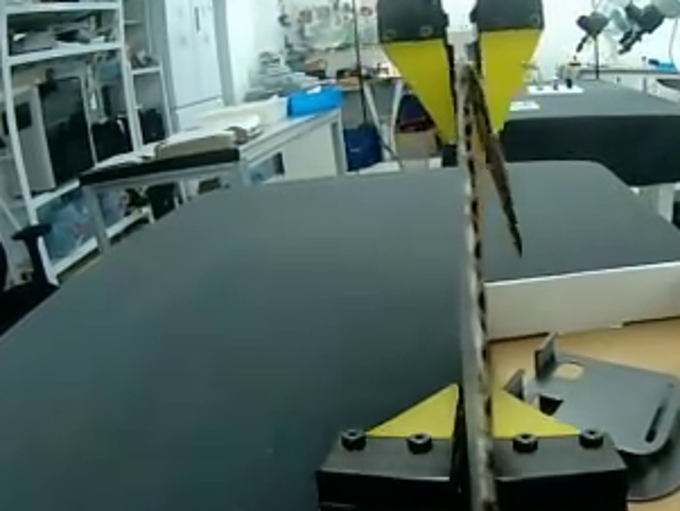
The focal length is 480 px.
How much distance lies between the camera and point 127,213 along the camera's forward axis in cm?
332.6

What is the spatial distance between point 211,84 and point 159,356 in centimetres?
424.2

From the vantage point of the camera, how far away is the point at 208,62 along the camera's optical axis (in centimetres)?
407.6

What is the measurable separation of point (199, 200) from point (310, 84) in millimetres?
3910

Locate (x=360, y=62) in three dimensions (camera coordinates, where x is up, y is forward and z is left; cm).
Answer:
(176.1, 413.8, -12.5)

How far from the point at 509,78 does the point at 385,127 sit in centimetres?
432.9

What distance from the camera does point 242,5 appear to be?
14.249 ft

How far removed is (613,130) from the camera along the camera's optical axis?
1002 mm

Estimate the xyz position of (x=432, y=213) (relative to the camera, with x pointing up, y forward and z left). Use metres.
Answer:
(0.049, 0.545, -0.107)

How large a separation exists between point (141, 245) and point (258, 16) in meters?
4.733

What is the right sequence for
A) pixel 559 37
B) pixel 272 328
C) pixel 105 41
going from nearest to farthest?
pixel 272 328 → pixel 105 41 → pixel 559 37

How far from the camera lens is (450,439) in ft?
0.262

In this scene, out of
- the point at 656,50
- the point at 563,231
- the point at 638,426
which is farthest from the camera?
the point at 656,50

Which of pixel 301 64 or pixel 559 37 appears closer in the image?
pixel 559 37

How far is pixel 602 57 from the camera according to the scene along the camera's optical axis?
3.430 m

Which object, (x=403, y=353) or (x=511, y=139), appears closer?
(x=403, y=353)

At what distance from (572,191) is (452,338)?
1.113ft

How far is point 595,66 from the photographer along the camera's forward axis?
3.104 meters

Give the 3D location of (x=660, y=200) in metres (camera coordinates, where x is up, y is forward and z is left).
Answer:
(0.148, 1.099, -0.881)

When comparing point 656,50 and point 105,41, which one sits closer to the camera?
point 105,41

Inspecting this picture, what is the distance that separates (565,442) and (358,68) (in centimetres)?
438.9

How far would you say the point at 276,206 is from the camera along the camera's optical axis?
68.3cm

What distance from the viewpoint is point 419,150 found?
3.993 m
